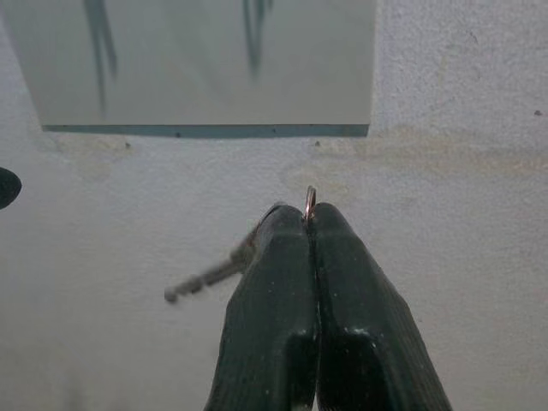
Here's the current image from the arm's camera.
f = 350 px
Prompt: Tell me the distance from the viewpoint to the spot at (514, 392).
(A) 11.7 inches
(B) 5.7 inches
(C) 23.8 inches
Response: A

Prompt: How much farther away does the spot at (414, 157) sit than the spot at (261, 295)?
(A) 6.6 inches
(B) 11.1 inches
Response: A

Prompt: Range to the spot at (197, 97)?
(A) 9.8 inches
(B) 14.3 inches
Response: A

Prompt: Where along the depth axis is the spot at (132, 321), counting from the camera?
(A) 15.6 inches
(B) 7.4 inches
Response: A

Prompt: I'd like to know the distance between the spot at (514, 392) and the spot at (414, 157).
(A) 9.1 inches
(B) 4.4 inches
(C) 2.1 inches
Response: A

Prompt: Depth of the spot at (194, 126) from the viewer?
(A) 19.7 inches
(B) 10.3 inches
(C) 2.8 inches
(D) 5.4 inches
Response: B

